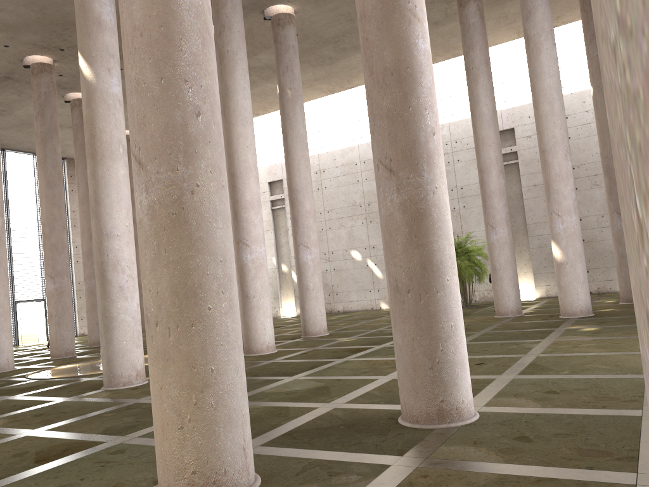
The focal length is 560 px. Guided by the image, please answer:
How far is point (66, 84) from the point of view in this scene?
882 inches

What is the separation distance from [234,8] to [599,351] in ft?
38.7

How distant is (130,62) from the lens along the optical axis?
4705 millimetres

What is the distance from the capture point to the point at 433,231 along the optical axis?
6027mm

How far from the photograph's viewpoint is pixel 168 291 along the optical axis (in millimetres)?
4480

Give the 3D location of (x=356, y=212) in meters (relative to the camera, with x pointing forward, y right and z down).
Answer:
(27.94, 1.59, -1.56)

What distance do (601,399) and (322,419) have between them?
318 cm

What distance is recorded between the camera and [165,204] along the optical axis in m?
4.52

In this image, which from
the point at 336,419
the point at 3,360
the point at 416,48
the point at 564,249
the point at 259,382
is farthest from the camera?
the point at 3,360

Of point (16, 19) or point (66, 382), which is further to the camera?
point (16, 19)

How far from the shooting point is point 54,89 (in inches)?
785

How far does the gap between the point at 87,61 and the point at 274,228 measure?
1971 cm

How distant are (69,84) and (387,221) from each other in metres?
20.4

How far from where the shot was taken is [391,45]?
242 inches

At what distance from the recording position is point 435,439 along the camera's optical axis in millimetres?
5453

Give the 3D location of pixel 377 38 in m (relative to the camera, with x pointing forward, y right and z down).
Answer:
(6.23, 0.59, -2.27)

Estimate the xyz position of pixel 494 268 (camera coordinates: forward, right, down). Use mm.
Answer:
(17337, 5230, 772)

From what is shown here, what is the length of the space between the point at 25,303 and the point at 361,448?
43.2m

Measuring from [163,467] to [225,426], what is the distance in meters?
0.59

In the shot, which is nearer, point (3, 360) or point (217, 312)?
point (217, 312)

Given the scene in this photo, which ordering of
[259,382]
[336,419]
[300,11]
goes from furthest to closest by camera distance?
1. [300,11]
2. [259,382]
3. [336,419]

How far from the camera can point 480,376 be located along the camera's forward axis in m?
8.30
